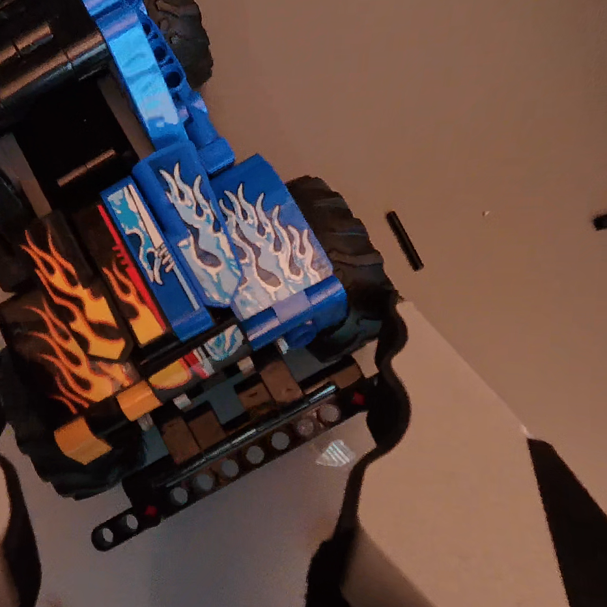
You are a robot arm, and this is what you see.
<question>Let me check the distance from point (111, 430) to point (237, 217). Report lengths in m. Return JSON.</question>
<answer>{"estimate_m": 0.056}</answer>
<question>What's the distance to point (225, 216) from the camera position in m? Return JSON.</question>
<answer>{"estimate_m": 0.117}</answer>
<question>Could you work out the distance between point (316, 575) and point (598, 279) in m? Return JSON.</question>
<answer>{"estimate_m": 0.138}</answer>
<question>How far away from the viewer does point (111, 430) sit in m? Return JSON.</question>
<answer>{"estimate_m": 0.112}</answer>
